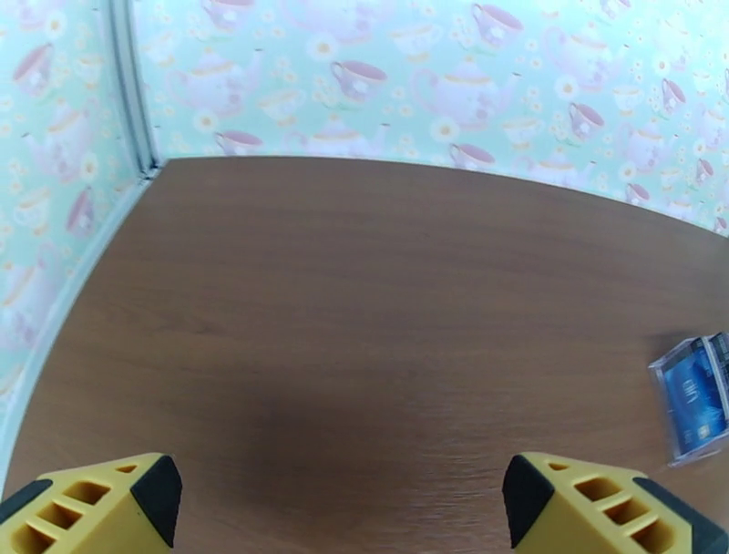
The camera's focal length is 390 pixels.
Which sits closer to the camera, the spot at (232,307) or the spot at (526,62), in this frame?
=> Of the two, the spot at (232,307) and the spot at (526,62), the one nearest the camera is the spot at (232,307).
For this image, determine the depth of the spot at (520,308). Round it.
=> The spot at (520,308) lies at roughly 29 cm from the camera.
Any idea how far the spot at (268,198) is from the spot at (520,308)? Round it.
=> The Euclidean distance from the spot at (268,198) to the spot at (520,308) measures 27 cm.
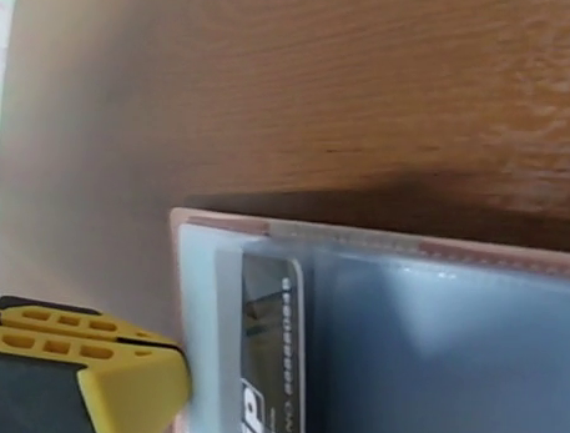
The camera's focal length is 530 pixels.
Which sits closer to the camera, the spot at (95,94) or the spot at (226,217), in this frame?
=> Of the two, the spot at (95,94) and the spot at (226,217), the one nearest the camera is the spot at (226,217).
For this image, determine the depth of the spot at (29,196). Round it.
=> The spot at (29,196) lies at roughly 37 cm from the camera.
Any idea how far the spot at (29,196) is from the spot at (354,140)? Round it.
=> The Euclidean distance from the spot at (29,196) to the spot at (354,140) measures 33 cm.
